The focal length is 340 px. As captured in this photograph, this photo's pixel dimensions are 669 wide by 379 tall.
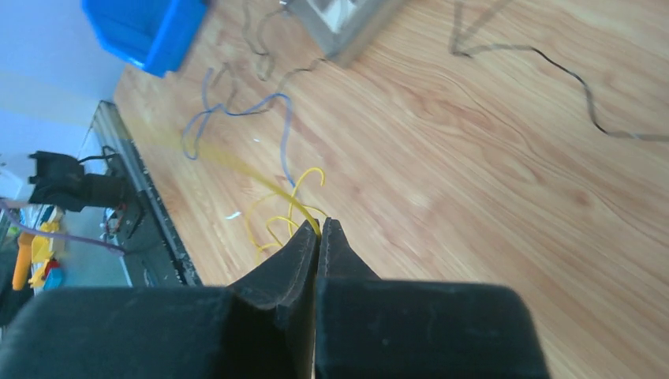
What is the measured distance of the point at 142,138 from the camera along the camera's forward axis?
2.160ft

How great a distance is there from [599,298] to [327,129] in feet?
0.892

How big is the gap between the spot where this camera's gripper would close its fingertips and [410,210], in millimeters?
171

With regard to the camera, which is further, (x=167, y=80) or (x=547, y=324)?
(x=167, y=80)

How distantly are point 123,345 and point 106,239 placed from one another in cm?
79.1

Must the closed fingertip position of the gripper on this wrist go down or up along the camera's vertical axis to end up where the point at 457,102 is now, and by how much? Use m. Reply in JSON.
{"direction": "up", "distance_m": 0.091}

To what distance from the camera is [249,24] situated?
488 millimetres

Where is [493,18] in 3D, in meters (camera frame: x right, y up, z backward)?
(0.135, 0.140, -0.278)

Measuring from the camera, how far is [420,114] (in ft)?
1.010

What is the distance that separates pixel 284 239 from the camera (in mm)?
393

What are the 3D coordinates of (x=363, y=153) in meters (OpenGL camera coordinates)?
(0.032, 0.034, -0.340)

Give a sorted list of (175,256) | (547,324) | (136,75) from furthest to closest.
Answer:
1. (136,75)
2. (175,256)
3. (547,324)

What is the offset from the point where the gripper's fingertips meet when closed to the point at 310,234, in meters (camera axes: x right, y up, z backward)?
(-0.001, 0.002, 0.029)

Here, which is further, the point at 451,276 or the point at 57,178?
the point at 57,178

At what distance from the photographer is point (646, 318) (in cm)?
20.2

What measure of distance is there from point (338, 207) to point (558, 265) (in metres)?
0.195

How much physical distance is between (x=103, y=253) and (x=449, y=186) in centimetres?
71.3

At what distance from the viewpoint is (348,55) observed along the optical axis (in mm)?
353

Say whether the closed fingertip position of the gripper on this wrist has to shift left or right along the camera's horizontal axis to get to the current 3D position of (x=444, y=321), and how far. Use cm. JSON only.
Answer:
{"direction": "right", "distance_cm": 1.7}

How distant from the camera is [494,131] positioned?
0.267 meters

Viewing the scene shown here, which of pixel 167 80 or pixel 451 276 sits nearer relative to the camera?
pixel 451 276

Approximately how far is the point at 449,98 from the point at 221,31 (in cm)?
40.3

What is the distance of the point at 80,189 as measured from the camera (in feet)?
1.893

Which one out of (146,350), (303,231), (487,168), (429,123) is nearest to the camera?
(146,350)

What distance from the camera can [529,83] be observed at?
0.256 m

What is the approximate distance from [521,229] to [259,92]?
0.350 meters

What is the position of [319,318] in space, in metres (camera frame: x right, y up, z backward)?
(-0.001, -0.013, -0.032)
